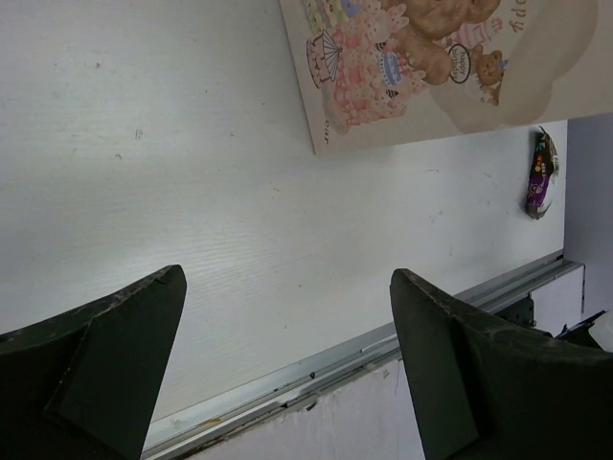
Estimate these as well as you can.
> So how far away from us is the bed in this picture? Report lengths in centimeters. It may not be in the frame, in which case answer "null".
null
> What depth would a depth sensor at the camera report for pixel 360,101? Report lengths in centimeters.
25.7 cm.
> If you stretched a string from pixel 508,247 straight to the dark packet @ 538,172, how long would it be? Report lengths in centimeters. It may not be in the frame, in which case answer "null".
11.4 cm.
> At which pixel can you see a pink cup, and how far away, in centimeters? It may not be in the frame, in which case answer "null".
null
